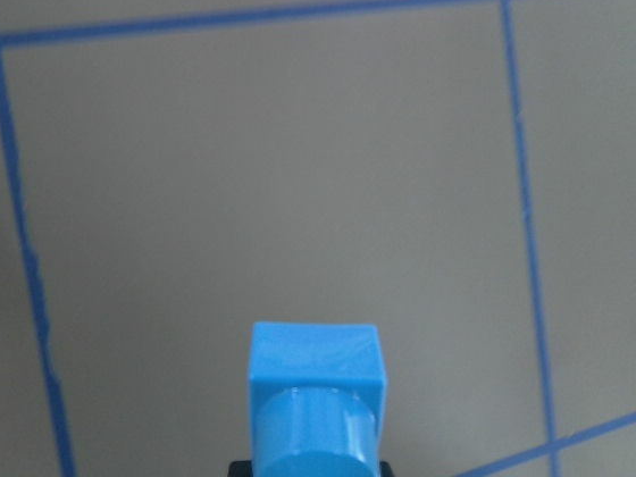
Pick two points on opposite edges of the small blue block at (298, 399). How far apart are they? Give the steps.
Physical size ≈ 3.6 cm
Opposite edges: (250, 399), (384, 399)
Size in pixels = 384 - 250 = 134 px
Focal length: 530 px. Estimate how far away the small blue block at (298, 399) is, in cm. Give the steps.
Depth = focal length × physical size / size in pixels = 530 × 3.6 / 134 = 14.2 cm
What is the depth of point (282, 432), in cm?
13.3
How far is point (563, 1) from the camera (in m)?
0.447
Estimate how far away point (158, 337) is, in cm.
37.6
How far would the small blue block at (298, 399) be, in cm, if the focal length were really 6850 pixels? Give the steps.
Depth = focal length × physical size / size in pixels = 6850 × 3.6 / 134 = 184.0 cm
